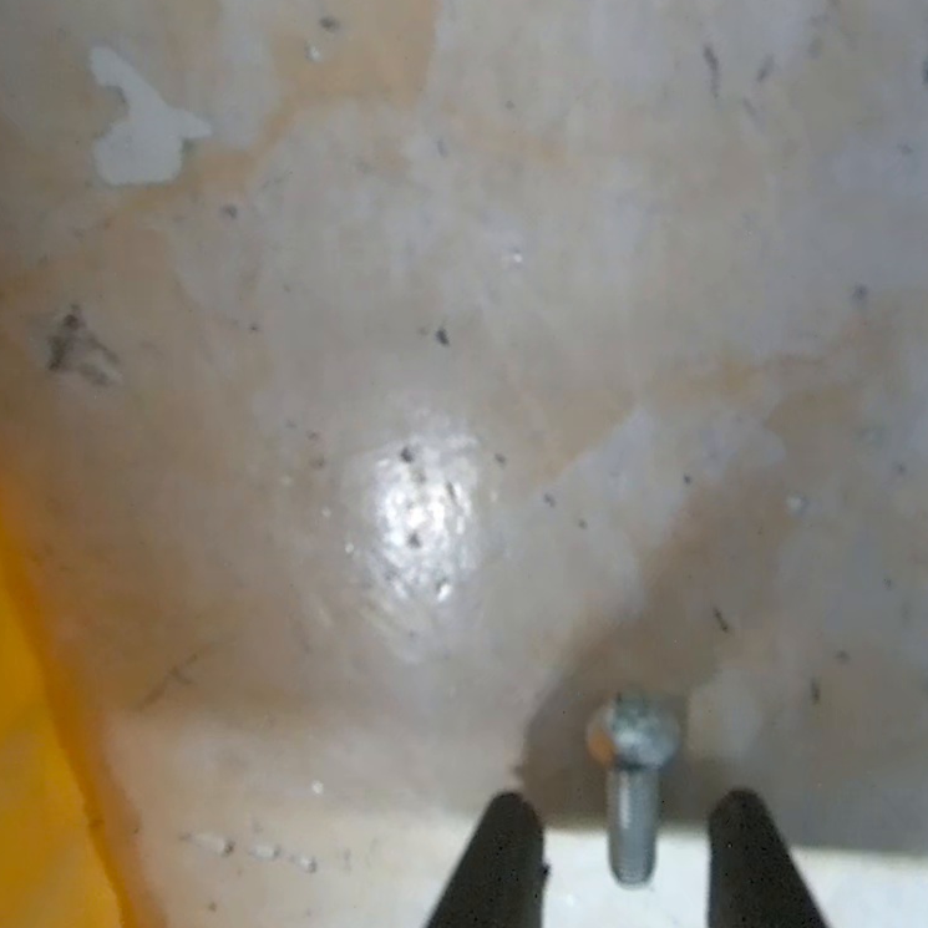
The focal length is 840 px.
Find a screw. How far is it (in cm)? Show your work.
Pixel: (633, 730)
Endpoints: (608, 856), (642, 695)
Apparent size = √((642 − 608)² + (856 − 695)²) = 165 px
True size ≈ 1.9 cm
Distance = focal length × true size ÷ apparent size = 840 × 1.9 ÷ 165 = 9.7 cm
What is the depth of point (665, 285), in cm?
7.9
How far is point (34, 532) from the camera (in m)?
0.09
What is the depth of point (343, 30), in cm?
7.4
